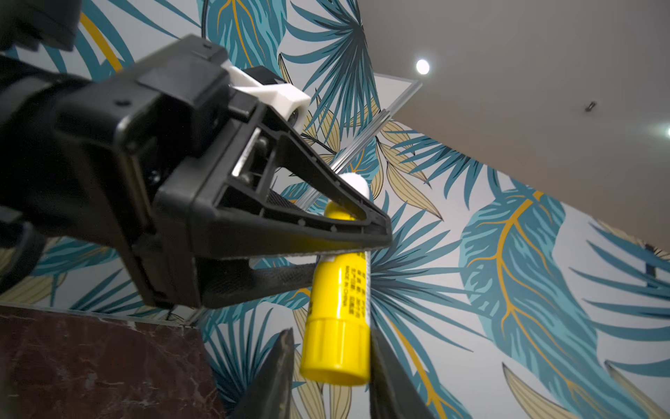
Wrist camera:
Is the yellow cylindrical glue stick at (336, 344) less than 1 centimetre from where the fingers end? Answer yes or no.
No
